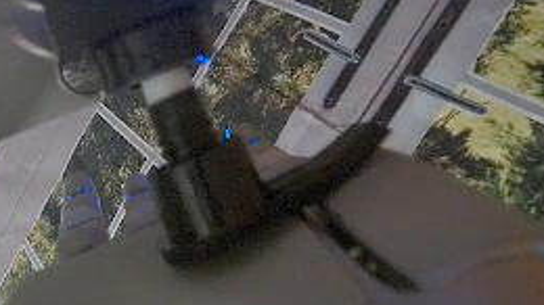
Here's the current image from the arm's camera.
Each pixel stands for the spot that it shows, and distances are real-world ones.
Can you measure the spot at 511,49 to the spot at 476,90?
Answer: ~3.7 cm
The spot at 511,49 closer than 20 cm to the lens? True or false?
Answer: false
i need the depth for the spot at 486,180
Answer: ~40.2 cm
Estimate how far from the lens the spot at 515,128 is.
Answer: ~40.3 cm
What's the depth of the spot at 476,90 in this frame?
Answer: ~41.7 cm
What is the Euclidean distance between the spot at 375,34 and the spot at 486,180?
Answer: ~14.0 cm
